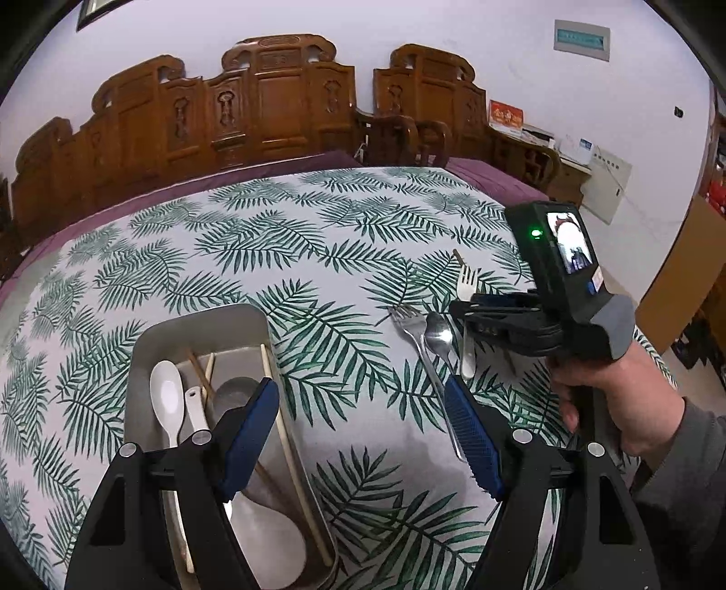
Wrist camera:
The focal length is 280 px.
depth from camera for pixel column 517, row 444 around 7.0 centimetres
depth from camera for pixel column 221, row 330 around 22.2 centimetres
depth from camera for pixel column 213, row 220 around 43.3 centimetres
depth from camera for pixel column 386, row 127 around 82.6 centimetres
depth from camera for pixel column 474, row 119 around 125.2 centimetres
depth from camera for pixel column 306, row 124 around 105.5 centimetres
